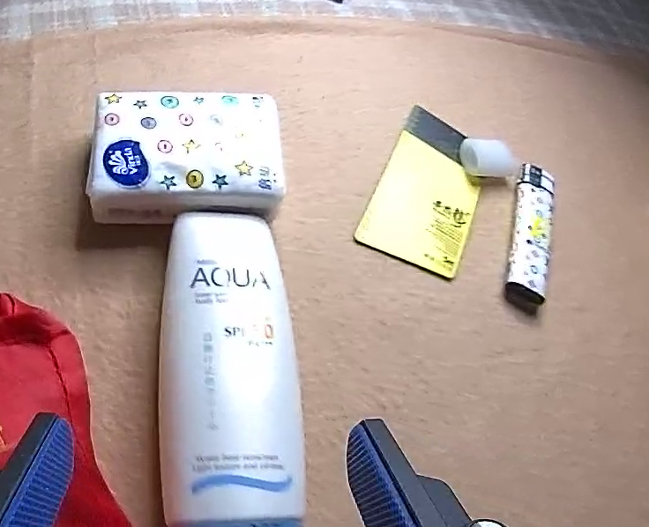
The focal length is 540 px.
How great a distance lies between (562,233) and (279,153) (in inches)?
7.15

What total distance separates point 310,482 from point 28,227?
0.574 ft

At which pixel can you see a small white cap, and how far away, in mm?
(486, 154), 304 mm

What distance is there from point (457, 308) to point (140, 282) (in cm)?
15.7

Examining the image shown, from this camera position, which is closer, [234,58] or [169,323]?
[169,323]

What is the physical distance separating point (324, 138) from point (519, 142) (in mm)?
139

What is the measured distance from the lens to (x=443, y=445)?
236mm

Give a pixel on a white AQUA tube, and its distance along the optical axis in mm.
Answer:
(230, 385), 201 mm

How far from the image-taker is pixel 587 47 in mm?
429

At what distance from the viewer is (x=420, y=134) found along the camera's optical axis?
0.313 meters

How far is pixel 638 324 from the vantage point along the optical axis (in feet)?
1.001

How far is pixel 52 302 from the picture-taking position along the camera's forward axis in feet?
0.711

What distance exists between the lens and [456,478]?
0.230 meters

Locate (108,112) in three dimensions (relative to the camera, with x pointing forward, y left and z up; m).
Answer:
(0.239, 0.102, 0.074)

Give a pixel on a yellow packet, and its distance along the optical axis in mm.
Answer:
[424,211], 290 mm

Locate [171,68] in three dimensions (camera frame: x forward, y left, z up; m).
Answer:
(0.288, 0.084, 0.114)

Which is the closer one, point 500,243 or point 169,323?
point 169,323

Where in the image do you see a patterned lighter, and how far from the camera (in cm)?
(532, 233), 29.0 cm

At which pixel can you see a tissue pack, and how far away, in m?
(186,159), 0.239 m

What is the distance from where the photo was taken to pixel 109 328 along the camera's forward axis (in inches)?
8.68

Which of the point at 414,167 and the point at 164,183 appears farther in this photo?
the point at 414,167

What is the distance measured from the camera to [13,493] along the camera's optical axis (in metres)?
0.075
